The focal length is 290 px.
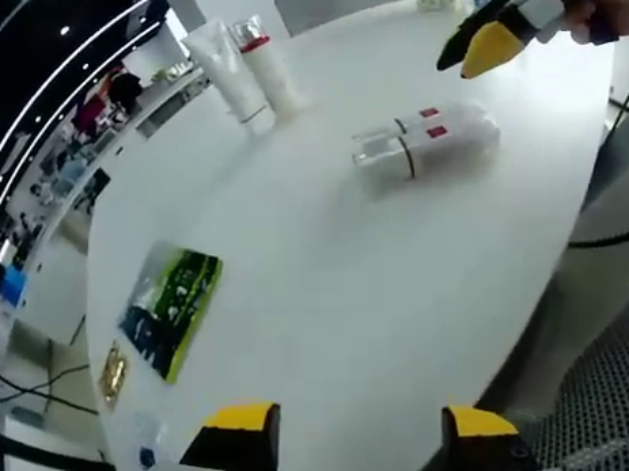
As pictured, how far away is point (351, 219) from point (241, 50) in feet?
0.935

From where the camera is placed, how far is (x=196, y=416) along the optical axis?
0.552 ft

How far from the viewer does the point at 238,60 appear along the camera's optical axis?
31.7 centimetres

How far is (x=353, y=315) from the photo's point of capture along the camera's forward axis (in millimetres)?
166

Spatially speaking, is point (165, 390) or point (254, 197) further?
point (254, 197)

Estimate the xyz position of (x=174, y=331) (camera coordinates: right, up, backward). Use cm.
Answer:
(-12.8, -7.9, -22.5)

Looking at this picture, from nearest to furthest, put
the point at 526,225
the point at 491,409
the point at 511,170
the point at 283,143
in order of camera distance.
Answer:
the point at 491,409 → the point at 526,225 → the point at 511,170 → the point at 283,143

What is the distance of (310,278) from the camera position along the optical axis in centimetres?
19.7

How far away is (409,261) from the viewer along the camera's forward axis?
0.173 metres

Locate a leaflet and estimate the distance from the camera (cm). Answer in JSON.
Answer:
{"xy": [173, 307], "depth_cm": 24.4}

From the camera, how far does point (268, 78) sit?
34.5 cm

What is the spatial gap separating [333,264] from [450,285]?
0.261 feet

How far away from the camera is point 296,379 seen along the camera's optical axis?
0.513ft

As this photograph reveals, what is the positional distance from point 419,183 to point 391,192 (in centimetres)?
2.2

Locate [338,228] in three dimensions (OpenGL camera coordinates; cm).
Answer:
(1.8, 0.5, -21.4)

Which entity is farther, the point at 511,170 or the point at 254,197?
the point at 254,197

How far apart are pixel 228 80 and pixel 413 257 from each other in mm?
312

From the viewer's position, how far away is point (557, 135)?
0.187m
